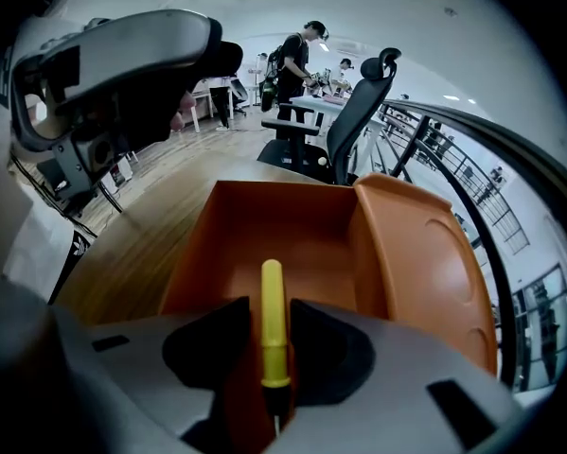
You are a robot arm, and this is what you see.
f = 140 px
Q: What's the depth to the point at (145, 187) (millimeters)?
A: 1324 millimeters.
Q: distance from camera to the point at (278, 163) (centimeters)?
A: 88.6 centimeters.
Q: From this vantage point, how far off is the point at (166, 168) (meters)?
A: 1.568 meters.
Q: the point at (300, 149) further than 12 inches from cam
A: Yes.
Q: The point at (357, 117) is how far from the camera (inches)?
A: 20.6 inches.
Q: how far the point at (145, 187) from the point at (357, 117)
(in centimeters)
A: 222.5 centimeters.
